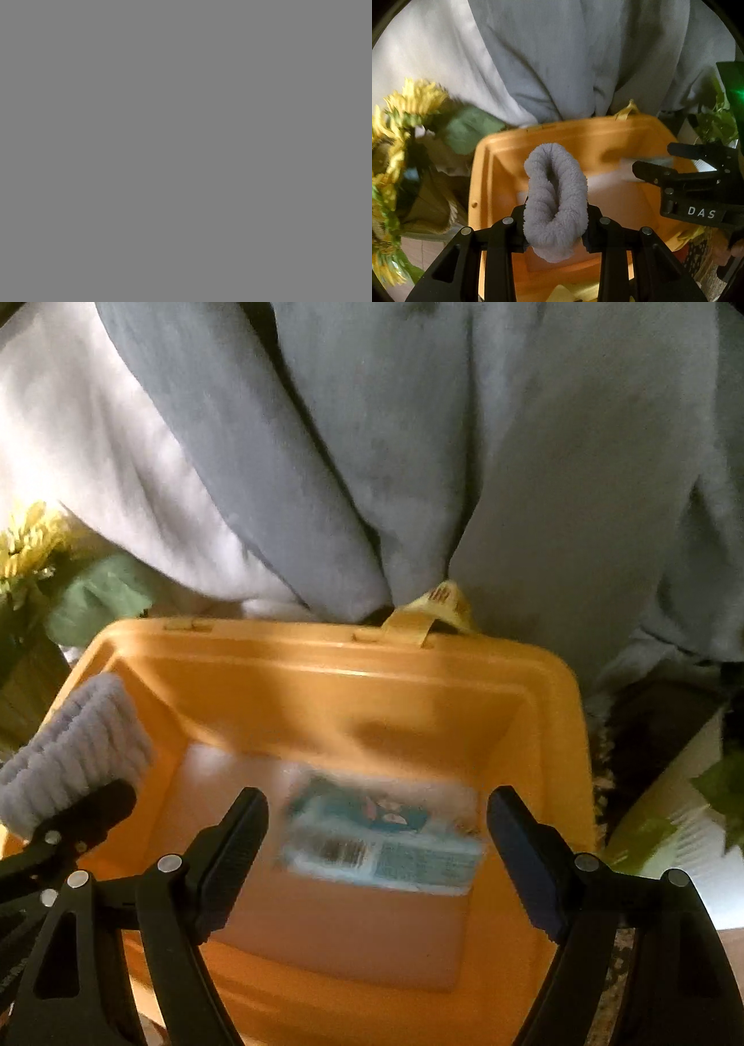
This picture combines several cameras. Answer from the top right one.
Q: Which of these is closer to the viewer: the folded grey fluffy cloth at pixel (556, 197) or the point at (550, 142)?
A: folded grey fluffy cloth at pixel (556, 197)
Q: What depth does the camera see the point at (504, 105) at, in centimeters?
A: 23.8
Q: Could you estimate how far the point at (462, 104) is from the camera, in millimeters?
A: 167
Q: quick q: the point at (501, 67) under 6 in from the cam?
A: no
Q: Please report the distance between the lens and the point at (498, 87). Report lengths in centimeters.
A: 22.7
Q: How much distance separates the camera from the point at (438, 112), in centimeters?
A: 12.3
